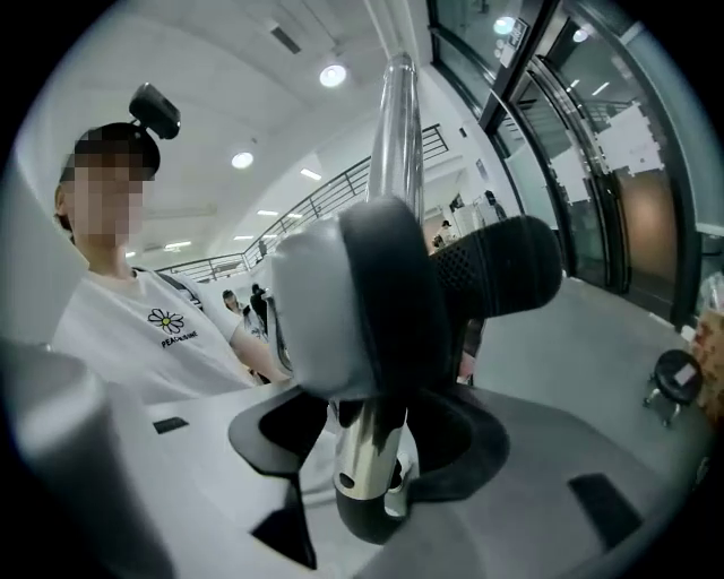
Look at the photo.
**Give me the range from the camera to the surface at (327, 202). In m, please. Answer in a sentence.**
That's 4.5 m.

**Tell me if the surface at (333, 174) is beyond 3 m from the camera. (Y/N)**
Y.

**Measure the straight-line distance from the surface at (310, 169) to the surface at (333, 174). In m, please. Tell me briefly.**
About 1.1 m, straight-line.

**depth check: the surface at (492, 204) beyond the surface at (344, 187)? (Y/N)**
N.

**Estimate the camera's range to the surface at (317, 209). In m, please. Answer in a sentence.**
I'd estimate 4.6 m.

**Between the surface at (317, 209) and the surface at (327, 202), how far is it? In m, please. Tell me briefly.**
0.4 m or so.

